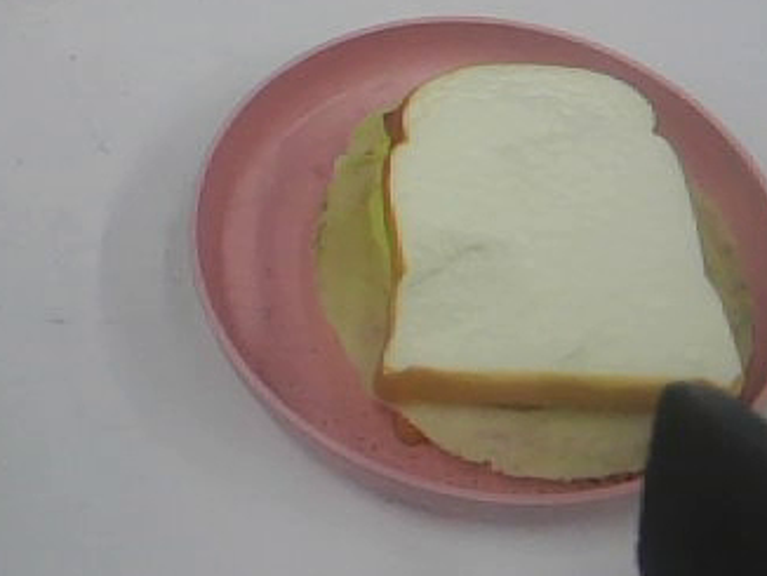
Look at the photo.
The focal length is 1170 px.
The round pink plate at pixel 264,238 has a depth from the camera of 16.8 inches.
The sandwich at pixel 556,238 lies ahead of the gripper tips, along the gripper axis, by 9.5 inches.
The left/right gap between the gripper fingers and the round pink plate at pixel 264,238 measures 0.4 inches left.
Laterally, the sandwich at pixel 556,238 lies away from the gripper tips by 3.3 inches right.
